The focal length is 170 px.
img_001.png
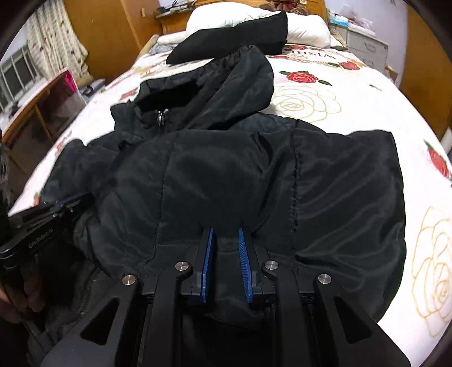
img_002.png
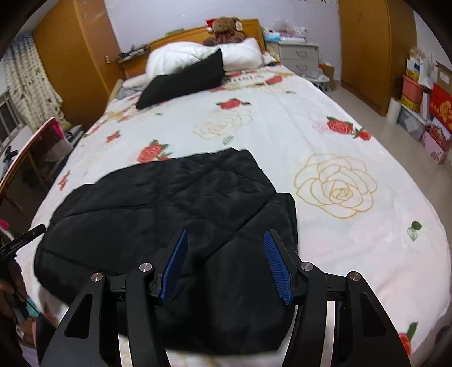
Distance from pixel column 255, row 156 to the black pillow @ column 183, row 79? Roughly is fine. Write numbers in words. six hundred ninety-six millimetres
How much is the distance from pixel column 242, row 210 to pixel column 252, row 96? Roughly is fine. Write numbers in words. six hundred twenty-eight millimetres
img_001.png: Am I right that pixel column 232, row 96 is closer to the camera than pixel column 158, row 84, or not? yes
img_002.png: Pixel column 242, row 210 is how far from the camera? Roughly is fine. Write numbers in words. one hundred sixty-seven millimetres
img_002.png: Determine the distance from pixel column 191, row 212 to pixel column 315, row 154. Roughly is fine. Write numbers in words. three hundred twenty-two millimetres
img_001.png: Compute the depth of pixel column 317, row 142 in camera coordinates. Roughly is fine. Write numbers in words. one hundred twenty-three millimetres
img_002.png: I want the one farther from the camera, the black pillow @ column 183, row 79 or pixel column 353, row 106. pixel column 353, row 106
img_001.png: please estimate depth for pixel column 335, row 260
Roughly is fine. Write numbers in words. ninety-three millimetres
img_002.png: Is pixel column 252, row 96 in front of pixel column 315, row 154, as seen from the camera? no
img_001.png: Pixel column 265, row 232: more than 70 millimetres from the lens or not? yes
